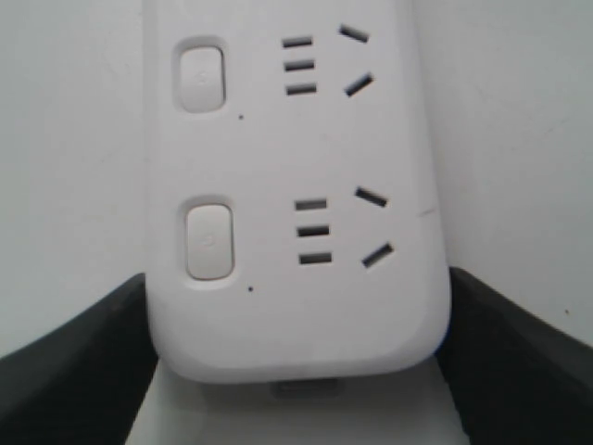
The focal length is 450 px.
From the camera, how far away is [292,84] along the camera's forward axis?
110 mm

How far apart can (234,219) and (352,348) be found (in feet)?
0.125

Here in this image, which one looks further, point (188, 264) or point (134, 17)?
point (134, 17)

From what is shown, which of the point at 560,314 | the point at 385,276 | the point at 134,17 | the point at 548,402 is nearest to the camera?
the point at 548,402

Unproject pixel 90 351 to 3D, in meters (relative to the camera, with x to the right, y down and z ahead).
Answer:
(-0.038, 0.028, 0.085)

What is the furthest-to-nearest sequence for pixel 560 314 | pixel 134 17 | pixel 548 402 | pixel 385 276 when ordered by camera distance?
1. pixel 134 17
2. pixel 560 314
3. pixel 385 276
4. pixel 548 402

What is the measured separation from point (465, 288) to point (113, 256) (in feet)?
0.329

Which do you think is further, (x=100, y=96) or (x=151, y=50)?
(x=100, y=96)

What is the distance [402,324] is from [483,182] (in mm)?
60

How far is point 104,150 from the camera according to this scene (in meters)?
0.145

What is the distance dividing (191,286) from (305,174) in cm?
3.6

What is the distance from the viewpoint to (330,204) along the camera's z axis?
0.338ft

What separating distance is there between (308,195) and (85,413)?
0.061 metres

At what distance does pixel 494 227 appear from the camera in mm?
133

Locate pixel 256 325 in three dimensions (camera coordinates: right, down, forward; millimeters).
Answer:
(-8, 27, 99)

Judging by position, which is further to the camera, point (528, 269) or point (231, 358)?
point (528, 269)

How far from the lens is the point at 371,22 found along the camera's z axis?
11.2 centimetres

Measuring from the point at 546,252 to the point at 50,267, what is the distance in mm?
146

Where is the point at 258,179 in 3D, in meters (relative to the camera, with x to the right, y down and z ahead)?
(-0.009, -0.005, 0.105)

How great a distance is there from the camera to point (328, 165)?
0.105 m

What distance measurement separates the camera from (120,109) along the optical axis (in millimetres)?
147

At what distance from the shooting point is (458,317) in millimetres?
108

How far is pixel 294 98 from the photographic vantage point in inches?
4.28
